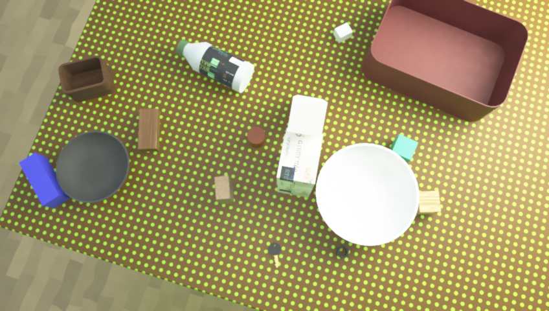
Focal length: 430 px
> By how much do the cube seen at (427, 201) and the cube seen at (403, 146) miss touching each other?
2.2 inches
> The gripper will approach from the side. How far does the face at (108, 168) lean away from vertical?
90 deg
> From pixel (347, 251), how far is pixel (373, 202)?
3.9 inches
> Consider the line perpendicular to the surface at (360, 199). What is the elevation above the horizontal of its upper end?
90 deg
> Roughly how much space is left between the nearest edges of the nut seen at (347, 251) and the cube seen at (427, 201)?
5.2 inches
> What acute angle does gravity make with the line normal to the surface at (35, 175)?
0 deg
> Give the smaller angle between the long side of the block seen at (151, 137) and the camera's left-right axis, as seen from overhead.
88 deg
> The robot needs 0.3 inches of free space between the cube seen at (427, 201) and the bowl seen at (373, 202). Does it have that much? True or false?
True
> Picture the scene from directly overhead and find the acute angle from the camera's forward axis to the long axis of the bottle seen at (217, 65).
60 deg
